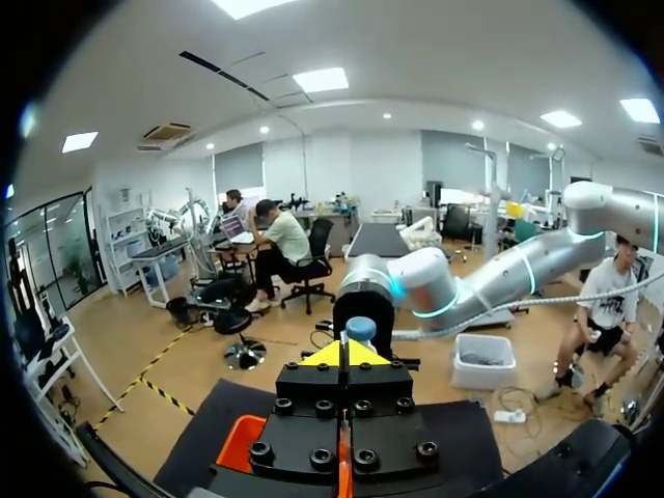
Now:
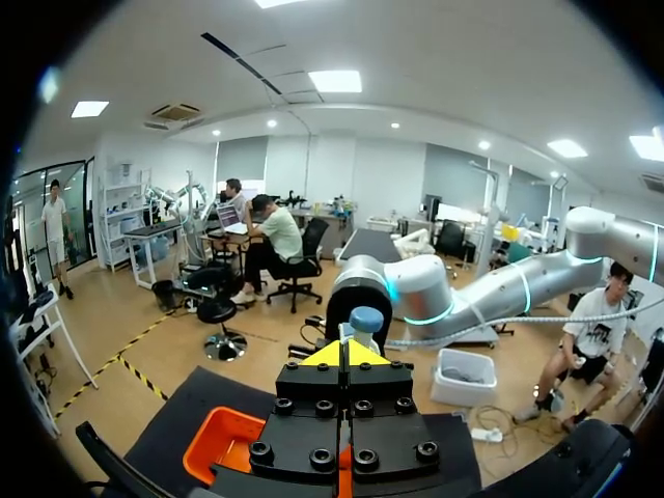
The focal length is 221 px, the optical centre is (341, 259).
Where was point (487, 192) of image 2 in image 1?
[486, 172]
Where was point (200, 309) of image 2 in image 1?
[216, 322]
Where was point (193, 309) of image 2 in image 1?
[209, 322]
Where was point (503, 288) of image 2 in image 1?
[506, 273]
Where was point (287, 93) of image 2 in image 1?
[275, 98]
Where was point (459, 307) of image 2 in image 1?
[464, 296]
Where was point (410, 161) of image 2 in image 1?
[406, 149]
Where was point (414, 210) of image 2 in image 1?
[417, 197]
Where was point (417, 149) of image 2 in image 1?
[412, 137]
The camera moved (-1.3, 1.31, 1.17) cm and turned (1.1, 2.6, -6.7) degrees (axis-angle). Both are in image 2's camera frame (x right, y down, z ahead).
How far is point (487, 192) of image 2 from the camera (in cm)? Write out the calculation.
Same point in image 1: (486, 172)
Lens distortion: too large to triangulate
Depth by eye ≈ 437.0 cm
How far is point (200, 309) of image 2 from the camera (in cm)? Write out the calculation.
Same point in image 1: (216, 322)
Lens distortion: too large to triangulate
Depth by eye ≈ 133.8 cm
